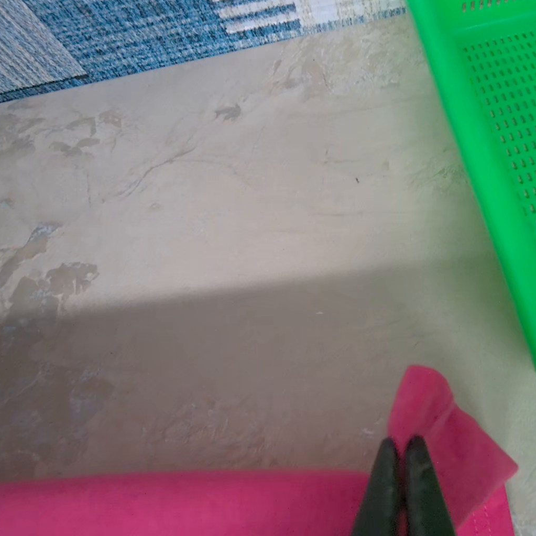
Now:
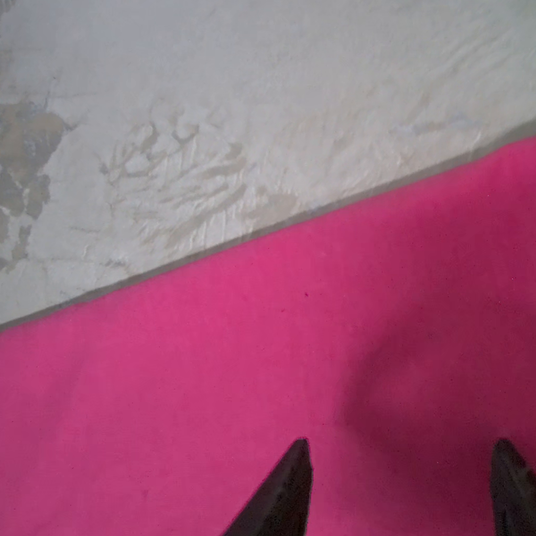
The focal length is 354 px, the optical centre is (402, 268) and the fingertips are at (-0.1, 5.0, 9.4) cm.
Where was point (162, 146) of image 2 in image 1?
[200, 420]
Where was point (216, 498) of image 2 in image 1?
out of view
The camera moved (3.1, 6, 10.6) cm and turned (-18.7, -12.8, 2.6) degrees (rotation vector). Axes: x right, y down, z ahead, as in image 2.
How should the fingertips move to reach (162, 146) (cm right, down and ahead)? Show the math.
Match in image 1: (200, 420)
Lens distortion: small, but non-square pixels can throw off triangulation
Depth by eye ≈ 14.4 cm
Right of the camera ≈ -9.8 cm
Down from the camera ≈ -4.7 cm
From the fingertips = (right, down, depth) - fingertips = (-9.8, -4.7, 14.4) - (-0.1, 5.0, 9.4) = (-9.7, -9.7, 5.0) cm
Is that point where the fingertips would close? no
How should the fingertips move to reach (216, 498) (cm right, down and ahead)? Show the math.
Match in image 1: out of view, so can't triangulate
Depth by eye ≈ 12.1 cm
Right of the camera ≈ -6.4 cm
Down from the camera ≈ 7.4 cm
From the fingertips = (right, down, depth) - fingertips = (-6.4, 7.4, 12.1) - (-0.1, 5.0, 9.4) = (-6.3, 2.4, 2.7) cm
Is that point where the fingertips would close? no
